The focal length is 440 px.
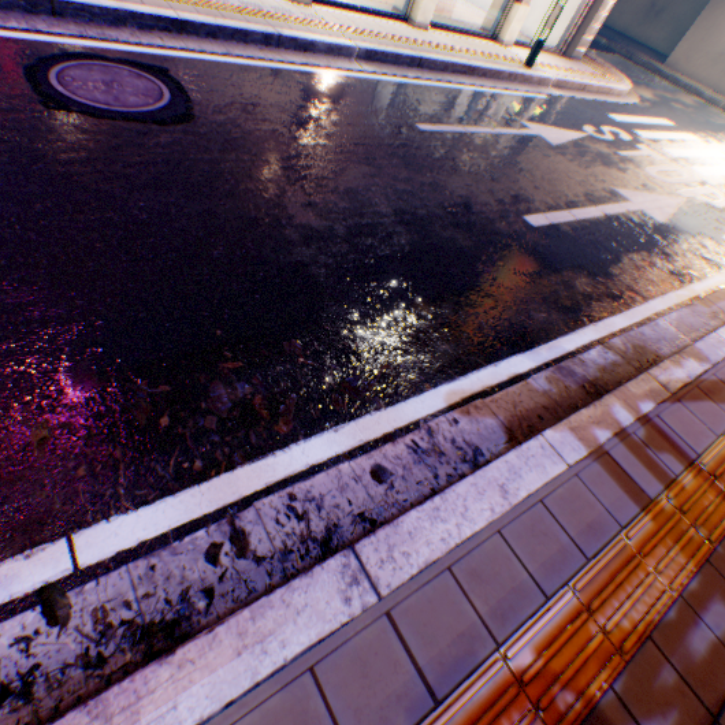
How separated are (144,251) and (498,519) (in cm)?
265

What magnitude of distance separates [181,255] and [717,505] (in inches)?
145

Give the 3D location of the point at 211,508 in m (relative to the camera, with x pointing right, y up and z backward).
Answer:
(-0.69, -0.65, -1.97)

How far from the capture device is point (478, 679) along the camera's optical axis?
171 cm

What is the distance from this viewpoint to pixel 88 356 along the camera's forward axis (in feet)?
7.27

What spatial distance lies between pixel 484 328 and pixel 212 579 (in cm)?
256

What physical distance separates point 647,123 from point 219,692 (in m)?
13.7

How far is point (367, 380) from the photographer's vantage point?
2.74 metres

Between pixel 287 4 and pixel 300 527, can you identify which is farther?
pixel 287 4

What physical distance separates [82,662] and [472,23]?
14.6 metres

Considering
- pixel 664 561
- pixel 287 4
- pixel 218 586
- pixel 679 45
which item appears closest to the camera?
pixel 218 586

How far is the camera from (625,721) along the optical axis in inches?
71.5

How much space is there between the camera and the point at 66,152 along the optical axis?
317cm

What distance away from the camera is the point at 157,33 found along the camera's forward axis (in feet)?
16.7

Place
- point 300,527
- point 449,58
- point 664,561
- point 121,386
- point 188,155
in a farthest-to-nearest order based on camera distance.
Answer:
point 449,58 → point 188,155 → point 664,561 → point 121,386 → point 300,527

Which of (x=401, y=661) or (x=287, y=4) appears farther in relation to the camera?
(x=287, y=4)

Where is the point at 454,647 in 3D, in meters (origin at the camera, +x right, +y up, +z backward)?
(0.35, -1.10, -1.76)

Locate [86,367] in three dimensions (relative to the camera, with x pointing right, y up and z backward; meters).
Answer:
(-1.42, -0.02, -2.18)

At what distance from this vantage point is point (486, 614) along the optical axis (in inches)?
74.1

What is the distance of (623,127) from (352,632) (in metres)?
11.5

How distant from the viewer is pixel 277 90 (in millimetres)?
5147

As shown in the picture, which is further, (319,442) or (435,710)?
(319,442)

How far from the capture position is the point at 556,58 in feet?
38.4
